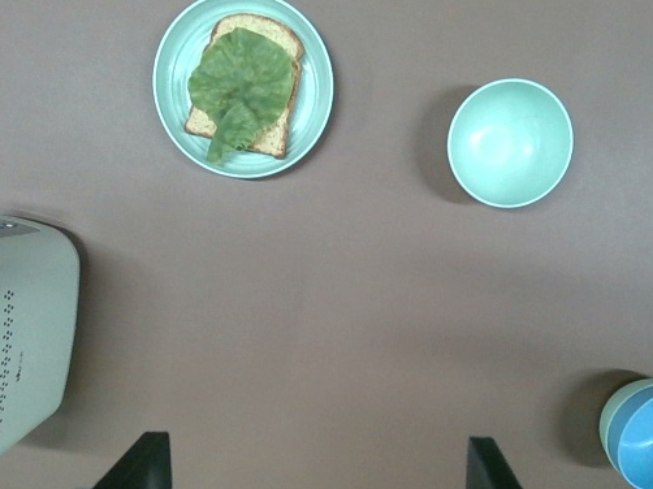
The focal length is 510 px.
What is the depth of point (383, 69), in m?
0.575
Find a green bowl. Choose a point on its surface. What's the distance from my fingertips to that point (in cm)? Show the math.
Where the fingertips would meet: pixel (319, 464), depth ≈ 16.4 cm
Green bowl: pixel (510, 134), depth ≈ 57.4 cm
Forward = object depth - fingertip depth = 57.4 - 16.4 = 41.0 cm
Right of the fingertips ≈ 19.2 cm
Down from the fingertips ≈ -22.1 cm
Total distance = √(forward² + right² + down²) = √(41.0² + 19.2² + (-22.1)²) = 50.4 cm
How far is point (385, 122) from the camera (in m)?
0.585
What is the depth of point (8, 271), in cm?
47.7
